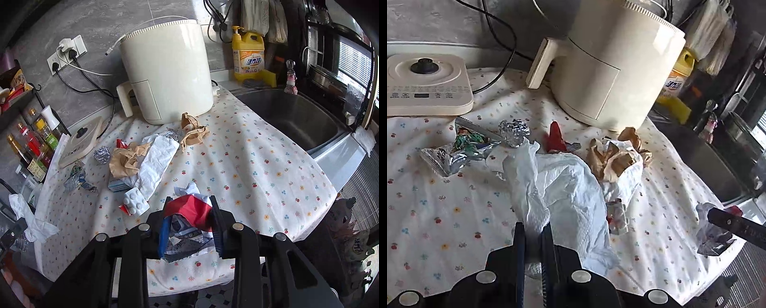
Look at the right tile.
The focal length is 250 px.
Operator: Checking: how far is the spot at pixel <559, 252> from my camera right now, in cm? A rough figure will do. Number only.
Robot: 9
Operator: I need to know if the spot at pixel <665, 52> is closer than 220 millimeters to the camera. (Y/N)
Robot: N
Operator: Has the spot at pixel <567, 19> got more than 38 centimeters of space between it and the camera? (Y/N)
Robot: Y
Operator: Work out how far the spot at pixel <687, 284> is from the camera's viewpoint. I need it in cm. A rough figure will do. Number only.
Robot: 30
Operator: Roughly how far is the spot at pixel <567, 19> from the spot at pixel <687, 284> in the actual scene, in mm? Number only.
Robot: 606
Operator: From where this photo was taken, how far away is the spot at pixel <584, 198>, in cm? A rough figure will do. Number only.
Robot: 15
